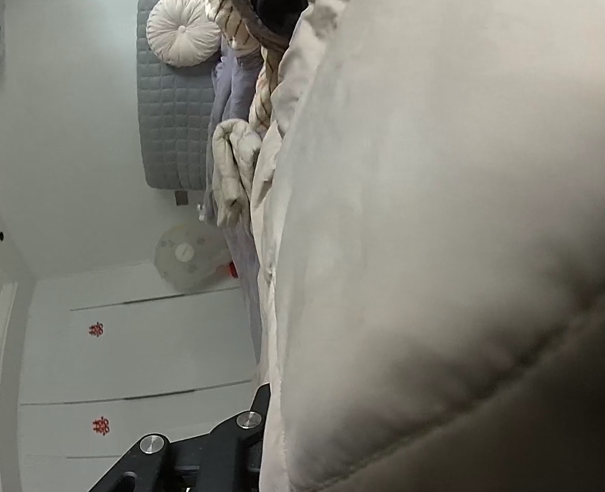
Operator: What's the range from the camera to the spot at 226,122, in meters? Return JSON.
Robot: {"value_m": 0.826}
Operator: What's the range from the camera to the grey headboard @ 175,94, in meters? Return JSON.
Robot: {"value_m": 1.394}
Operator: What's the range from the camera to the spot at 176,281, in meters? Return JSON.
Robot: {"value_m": 2.197}
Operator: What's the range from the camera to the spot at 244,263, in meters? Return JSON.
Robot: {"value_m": 1.307}
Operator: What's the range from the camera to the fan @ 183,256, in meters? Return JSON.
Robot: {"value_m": 2.145}
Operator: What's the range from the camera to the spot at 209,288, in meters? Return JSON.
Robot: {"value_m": 2.339}
